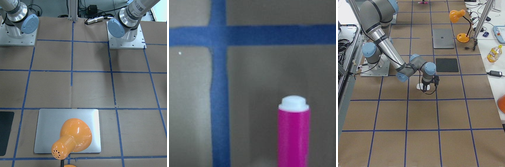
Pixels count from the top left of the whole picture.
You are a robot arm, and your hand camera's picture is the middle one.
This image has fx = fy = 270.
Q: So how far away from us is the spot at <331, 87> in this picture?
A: The spot at <331, 87> sits about 5.6 inches away.
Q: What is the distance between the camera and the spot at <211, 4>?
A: Close to 5.5 inches.
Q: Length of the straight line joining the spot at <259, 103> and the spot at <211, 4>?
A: 2.2 inches or so.
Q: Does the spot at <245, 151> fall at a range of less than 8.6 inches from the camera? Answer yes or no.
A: yes
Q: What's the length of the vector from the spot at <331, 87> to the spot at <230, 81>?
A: Around 2.1 inches, point to point.
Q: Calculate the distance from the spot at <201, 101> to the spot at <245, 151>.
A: roughly 1.4 inches
